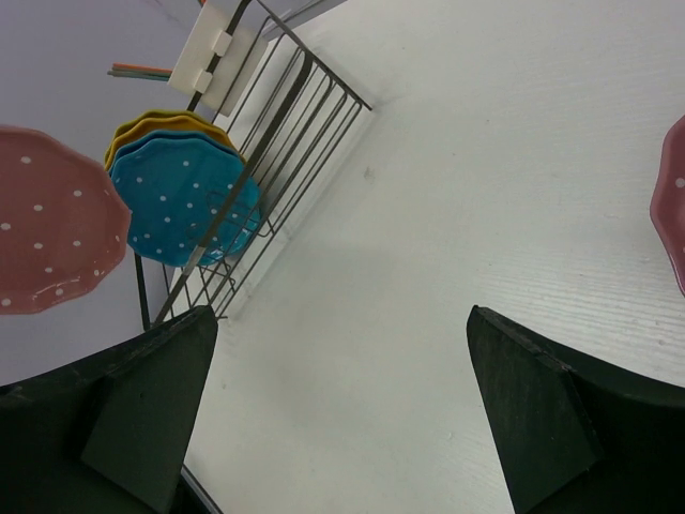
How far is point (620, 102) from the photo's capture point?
0.289m

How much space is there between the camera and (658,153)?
0.871ft

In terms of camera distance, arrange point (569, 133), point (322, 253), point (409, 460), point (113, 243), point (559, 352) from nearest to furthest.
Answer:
point (559, 352)
point (569, 133)
point (409, 460)
point (113, 243)
point (322, 253)

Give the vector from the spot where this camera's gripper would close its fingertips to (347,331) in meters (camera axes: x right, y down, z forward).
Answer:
(0.009, 0.057, 0.285)

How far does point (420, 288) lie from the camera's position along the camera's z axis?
378 millimetres

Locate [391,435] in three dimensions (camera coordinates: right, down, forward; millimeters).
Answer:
(46, 157, 366)

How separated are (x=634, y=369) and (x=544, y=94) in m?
0.213

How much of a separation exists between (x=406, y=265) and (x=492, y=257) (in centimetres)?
8.7

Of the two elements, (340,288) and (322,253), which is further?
(322,253)

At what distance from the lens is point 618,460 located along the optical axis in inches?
2.61

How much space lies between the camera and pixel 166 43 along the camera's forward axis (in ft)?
2.600

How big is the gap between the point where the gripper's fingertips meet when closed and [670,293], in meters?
0.218

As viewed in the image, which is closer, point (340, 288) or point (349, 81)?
point (340, 288)

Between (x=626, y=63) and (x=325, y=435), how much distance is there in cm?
40.4

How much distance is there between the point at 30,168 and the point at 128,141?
227 mm

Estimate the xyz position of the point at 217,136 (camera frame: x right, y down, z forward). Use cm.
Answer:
(-16.1, -15.8, 56.0)

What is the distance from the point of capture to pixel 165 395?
108 millimetres

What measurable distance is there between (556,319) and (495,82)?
21.2cm

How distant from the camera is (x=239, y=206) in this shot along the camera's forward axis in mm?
556

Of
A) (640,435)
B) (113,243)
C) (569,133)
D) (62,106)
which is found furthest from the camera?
(62,106)

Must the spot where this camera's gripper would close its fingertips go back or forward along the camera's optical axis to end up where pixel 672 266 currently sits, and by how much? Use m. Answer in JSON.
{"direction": "forward", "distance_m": 0.079}

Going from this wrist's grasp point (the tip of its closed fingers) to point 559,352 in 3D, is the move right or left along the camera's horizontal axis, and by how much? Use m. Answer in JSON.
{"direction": "right", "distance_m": 0.050}

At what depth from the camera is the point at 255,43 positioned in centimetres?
58.1

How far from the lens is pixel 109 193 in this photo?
368 millimetres

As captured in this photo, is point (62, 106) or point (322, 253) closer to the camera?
point (322, 253)

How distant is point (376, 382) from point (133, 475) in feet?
1.041

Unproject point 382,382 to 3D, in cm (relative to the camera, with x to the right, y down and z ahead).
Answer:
(4.0, 11.7, 38.6)
